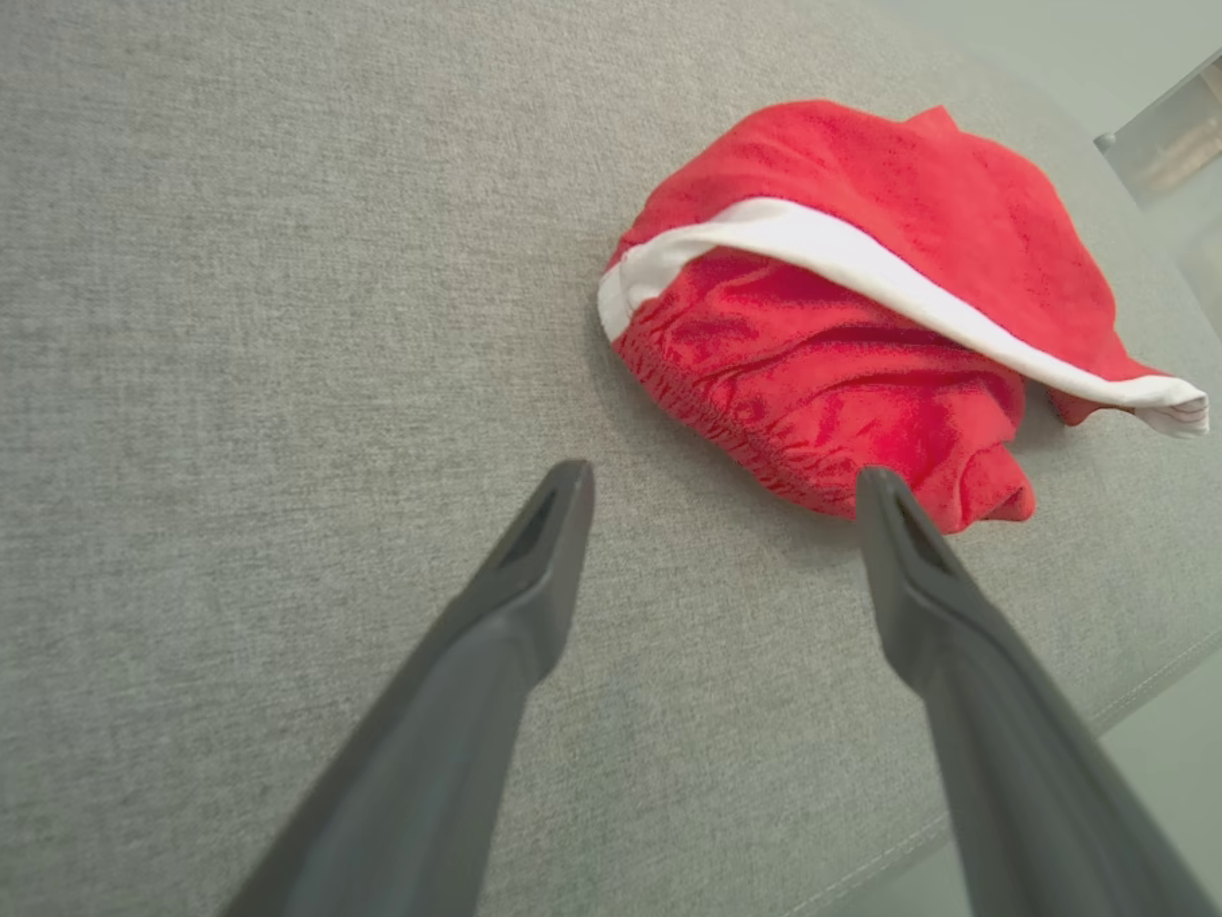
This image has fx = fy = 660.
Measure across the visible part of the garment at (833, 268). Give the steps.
Real size ≈ 14.2 cm
Edge pixels: (732, 130), (1017, 518)
Apparent size = sqrt((1017 - 732)^2 + (518 - 130)^2) = 481 px
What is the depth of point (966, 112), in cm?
43.9
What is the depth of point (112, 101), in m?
0.15
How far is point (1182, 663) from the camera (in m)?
0.34
